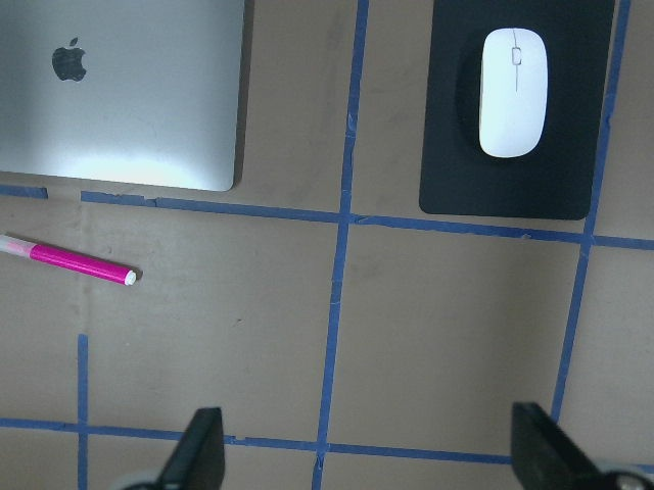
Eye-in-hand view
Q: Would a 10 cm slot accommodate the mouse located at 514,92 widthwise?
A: yes
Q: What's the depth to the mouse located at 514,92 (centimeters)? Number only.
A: 41.8
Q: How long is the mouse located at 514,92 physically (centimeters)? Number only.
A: 11.4
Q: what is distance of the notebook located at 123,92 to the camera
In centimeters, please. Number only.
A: 43.1
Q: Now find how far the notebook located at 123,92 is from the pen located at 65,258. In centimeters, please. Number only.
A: 16.5
